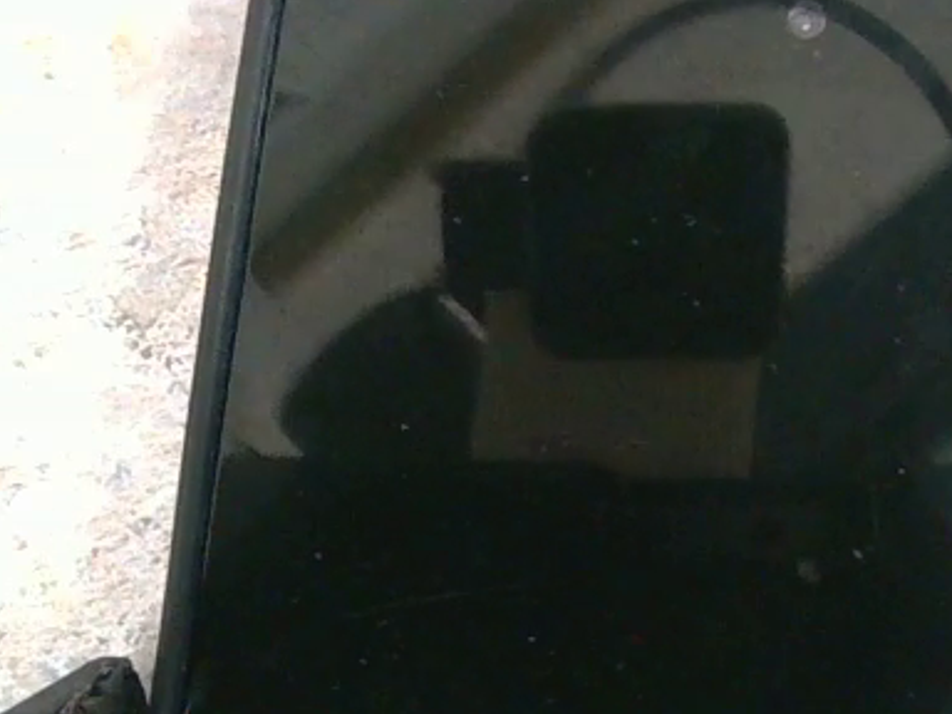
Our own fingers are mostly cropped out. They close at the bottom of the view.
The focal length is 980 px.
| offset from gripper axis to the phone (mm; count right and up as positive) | +3, +32 |
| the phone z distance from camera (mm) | 87 |
